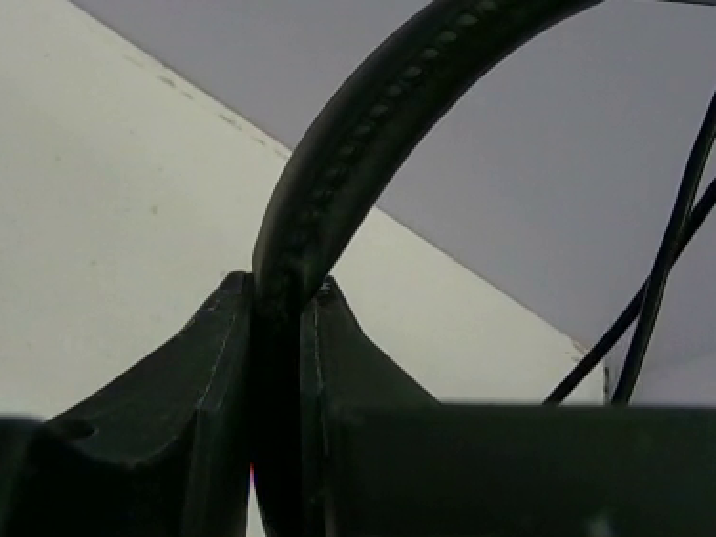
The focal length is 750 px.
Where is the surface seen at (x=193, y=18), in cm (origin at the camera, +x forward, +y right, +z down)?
(69.5, -15.8, -24.1)

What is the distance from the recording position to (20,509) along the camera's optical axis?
3.7 centimetres

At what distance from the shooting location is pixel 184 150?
0.732 m

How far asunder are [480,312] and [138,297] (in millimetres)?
435

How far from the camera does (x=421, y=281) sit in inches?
34.41

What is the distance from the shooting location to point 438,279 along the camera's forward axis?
89.4 centimetres

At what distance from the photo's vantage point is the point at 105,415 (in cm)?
8.0

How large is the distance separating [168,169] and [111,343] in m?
0.185

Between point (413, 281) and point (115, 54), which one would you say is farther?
point (413, 281)

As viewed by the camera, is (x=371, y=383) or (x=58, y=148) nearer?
(x=371, y=383)

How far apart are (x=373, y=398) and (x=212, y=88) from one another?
2.390ft

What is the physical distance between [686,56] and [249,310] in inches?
23.78

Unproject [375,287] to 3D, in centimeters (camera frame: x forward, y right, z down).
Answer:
(82.5, 1.8, 2.0)

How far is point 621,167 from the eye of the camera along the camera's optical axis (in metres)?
0.740

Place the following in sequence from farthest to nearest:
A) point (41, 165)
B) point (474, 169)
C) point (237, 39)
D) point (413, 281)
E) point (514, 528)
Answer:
point (413, 281) → point (474, 169) → point (237, 39) → point (41, 165) → point (514, 528)

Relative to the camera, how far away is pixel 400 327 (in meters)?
0.827

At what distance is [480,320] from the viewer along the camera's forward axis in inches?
36.02
